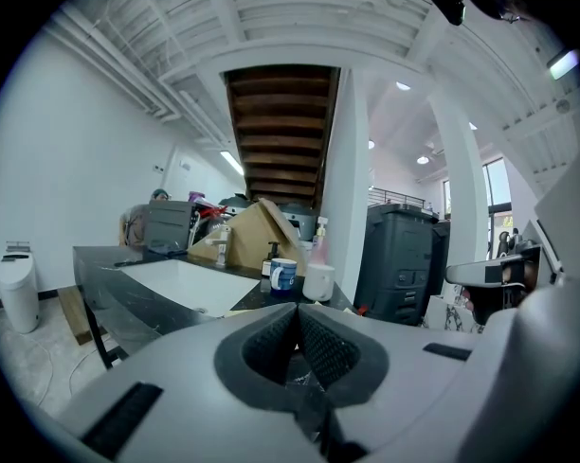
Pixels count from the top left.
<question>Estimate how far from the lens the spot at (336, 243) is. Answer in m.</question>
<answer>Around 1.087 m.</answer>
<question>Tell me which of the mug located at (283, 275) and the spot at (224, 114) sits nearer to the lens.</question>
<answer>The mug located at (283, 275).</answer>
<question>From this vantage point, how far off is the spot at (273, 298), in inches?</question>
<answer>Around 13.7 in.</answer>
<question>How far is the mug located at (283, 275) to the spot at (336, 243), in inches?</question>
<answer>Around 31.9 in.</answer>
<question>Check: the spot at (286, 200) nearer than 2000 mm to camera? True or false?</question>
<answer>False.</answer>
